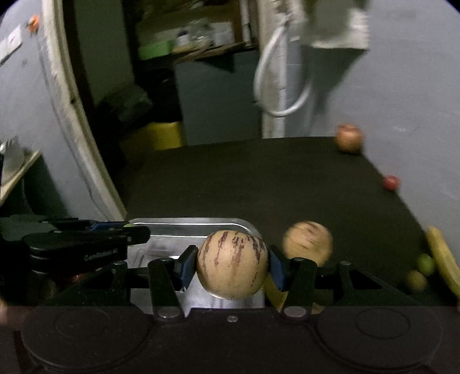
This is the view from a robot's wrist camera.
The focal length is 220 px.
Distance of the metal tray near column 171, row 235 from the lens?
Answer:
Measured from the camera, the metal tray near column 171, row 235 is 28.1 centimeters away.
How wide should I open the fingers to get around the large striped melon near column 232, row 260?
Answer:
The width of the large striped melon near column 232, row 260 is 4.3 centimeters.
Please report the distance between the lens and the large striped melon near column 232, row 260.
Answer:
Looking through the camera, the large striped melon near column 232, row 260 is about 11.6 centimeters away.
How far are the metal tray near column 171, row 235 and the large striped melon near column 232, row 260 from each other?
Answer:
The estimated distance from the large striped melon near column 232, row 260 to the metal tray near column 171, row 235 is 18.5 centimeters.
